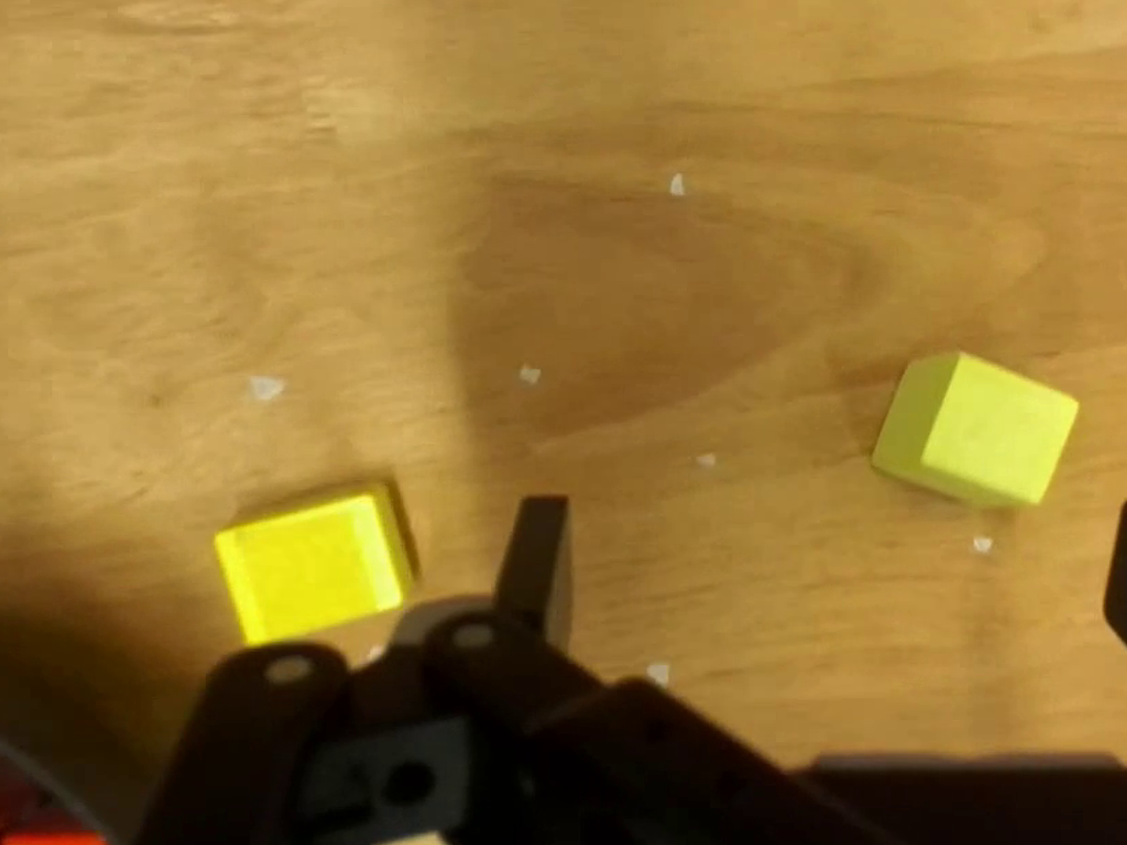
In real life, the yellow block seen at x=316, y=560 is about 39 millimetres long.
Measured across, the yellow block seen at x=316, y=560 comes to 28 millimetres.
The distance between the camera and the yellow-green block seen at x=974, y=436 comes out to 237 millimetres.
